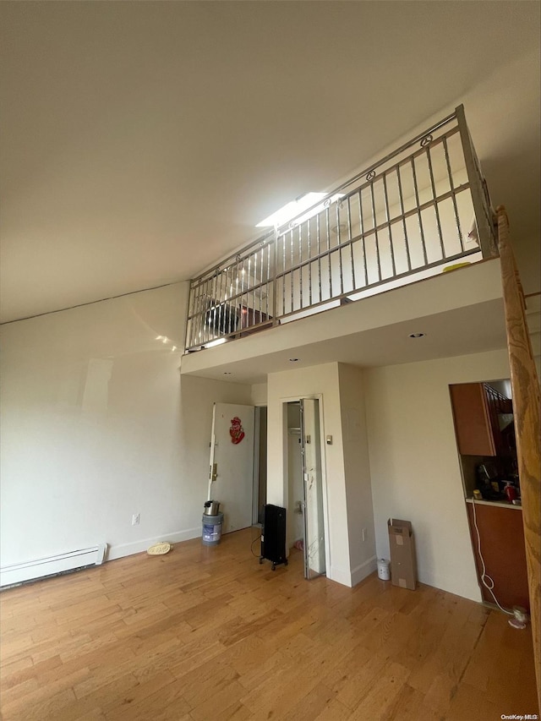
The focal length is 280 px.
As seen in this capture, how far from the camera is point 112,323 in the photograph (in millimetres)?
3832

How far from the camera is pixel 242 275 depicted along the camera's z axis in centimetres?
426

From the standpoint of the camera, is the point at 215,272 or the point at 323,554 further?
the point at 215,272

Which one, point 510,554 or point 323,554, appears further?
point 323,554

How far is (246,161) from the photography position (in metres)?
2.09

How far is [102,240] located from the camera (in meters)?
2.38

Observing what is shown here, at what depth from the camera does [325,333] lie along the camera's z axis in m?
2.63

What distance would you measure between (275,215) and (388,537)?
4044 mm

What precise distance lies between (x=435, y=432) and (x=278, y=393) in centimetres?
197

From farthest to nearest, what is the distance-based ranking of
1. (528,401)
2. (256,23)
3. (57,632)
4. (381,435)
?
(381,435) → (57,632) → (256,23) → (528,401)

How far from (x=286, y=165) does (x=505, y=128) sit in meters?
1.69

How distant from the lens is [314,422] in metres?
3.54

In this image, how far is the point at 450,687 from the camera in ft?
5.90

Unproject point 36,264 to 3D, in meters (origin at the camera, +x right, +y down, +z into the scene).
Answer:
(-1.94, -0.80, 2.32)

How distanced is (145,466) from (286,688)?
9.31ft

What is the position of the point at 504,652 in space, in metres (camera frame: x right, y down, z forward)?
(1.75, 2.18, 2.09)

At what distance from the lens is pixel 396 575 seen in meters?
2.99

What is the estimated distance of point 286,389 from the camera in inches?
153

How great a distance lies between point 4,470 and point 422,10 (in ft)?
15.7

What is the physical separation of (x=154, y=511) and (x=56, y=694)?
2.14 metres

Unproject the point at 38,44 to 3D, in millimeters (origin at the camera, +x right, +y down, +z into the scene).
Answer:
(-889, -1211, 1072)

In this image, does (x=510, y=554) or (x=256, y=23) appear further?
(x=510, y=554)

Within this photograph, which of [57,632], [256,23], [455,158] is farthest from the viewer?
[455,158]
